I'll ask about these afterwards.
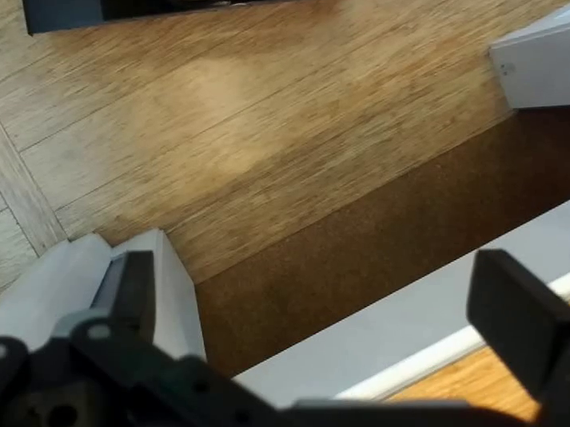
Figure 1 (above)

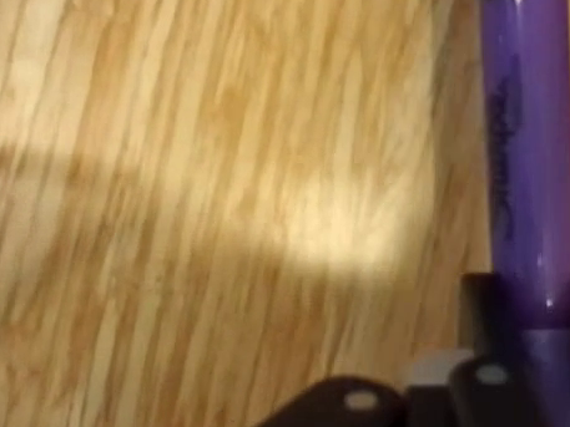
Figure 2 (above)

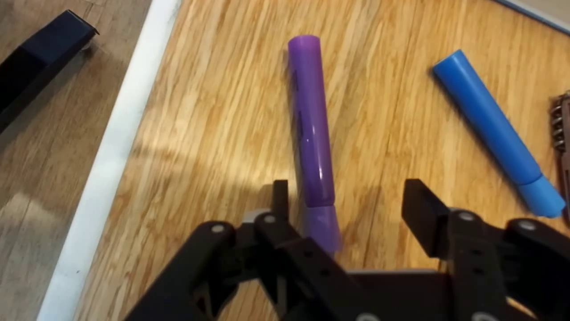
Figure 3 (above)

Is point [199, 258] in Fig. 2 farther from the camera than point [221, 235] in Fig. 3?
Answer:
Yes.
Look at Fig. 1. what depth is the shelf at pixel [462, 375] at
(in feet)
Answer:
1.7 feet.
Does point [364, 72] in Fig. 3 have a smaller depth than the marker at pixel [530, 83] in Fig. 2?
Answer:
No.
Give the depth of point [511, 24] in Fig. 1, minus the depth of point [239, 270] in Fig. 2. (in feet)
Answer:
3.7 feet.
